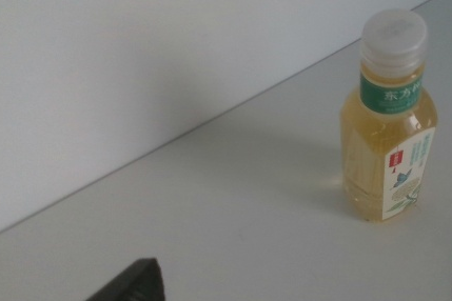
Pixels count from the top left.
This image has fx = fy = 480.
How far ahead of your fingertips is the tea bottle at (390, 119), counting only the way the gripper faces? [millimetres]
214

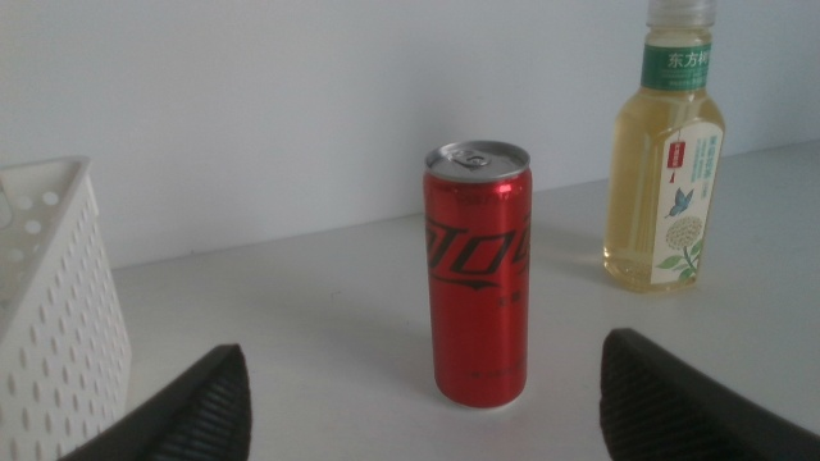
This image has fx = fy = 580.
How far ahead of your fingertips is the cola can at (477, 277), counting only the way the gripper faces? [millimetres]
167

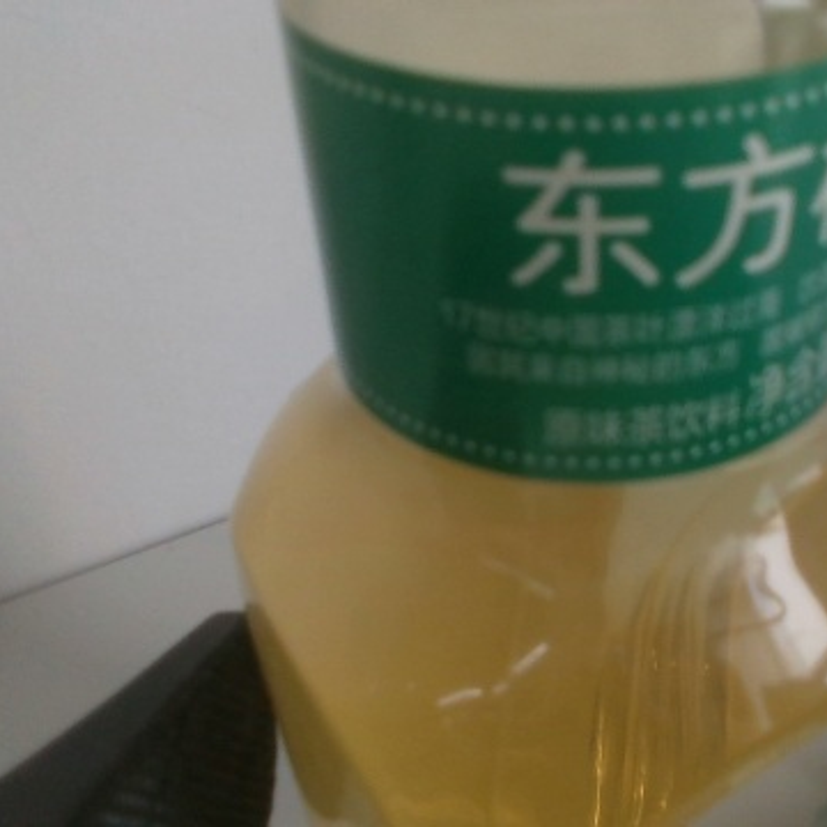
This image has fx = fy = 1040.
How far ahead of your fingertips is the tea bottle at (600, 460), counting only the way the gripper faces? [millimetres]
193

